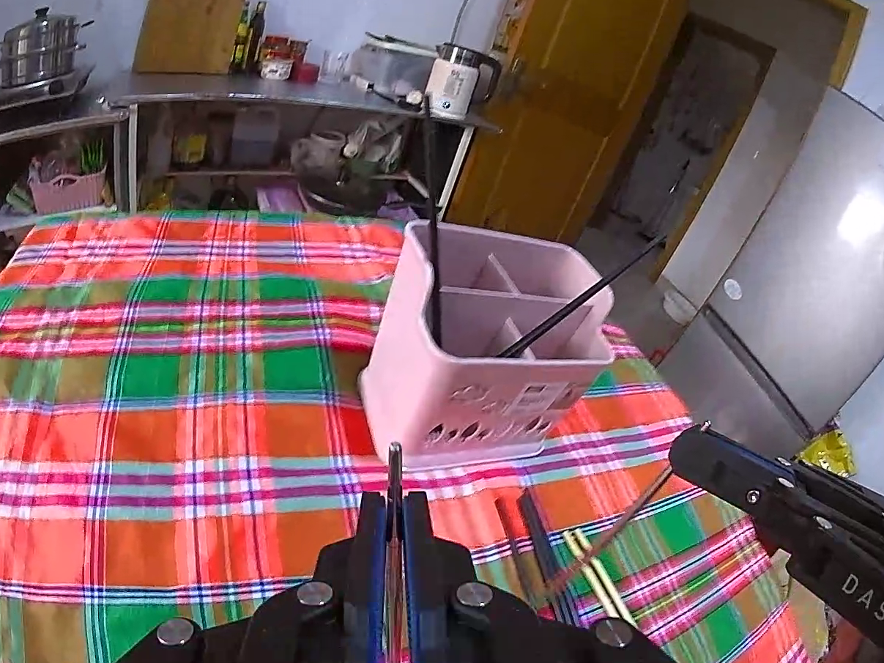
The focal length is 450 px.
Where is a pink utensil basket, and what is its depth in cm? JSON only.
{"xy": [480, 382], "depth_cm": 26.2}
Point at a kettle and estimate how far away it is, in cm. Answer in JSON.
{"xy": [461, 81], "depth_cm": 110.9}
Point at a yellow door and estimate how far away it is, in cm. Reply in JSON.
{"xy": [586, 59], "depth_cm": 124.6}
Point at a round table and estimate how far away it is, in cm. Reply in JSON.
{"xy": [146, 389], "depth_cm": 29.1}
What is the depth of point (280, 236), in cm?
49.6
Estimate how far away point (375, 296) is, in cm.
42.9
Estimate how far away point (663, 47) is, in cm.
126.5
